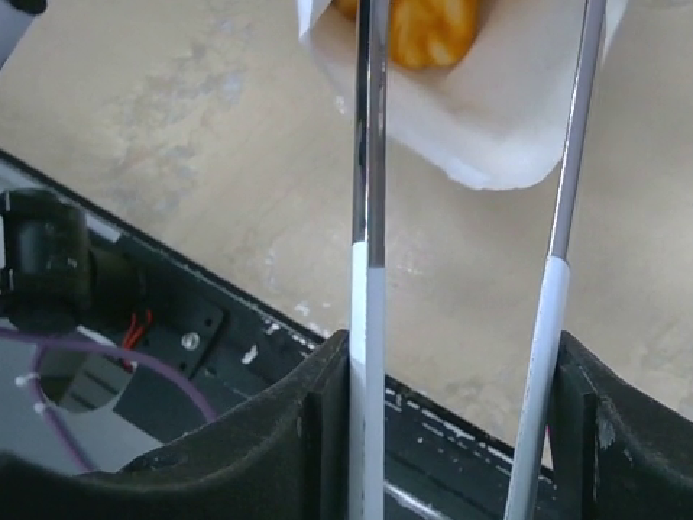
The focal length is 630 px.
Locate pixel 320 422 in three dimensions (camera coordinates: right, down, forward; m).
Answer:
(-0.004, 0.026, 0.101)

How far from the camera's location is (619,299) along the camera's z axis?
439mm

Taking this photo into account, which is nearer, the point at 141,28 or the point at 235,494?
the point at 235,494

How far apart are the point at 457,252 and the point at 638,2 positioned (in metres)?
0.255

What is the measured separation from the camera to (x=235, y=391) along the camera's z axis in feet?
1.701

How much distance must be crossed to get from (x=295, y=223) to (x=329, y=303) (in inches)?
2.95

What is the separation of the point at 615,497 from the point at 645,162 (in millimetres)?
438

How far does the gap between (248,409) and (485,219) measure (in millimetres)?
410

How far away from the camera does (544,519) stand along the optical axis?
0.421m

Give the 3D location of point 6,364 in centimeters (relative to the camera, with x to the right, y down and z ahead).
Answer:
(-28.9, 9.1, 59.4)

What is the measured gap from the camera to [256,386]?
51.5 centimetres

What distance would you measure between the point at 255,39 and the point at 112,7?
15.9cm

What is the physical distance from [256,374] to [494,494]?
0.684 ft

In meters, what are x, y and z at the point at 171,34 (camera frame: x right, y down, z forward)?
(-0.159, -0.209, 0.622)

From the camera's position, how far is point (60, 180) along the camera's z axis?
0.626 m

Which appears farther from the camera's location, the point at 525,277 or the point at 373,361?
the point at 525,277

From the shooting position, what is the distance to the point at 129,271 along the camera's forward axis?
54.4 centimetres

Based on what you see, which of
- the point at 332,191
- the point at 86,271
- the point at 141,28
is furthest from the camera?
the point at 141,28

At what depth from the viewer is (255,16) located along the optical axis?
59.7 centimetres

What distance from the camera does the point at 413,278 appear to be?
0.496 metres

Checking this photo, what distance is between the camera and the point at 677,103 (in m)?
0.454

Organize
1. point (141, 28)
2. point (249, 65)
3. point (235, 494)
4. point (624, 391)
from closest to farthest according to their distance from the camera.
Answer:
point (235, 494) → point (624, 391) → point (249, 65) → point (141, 28)

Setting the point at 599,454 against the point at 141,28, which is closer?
the point at 599,454
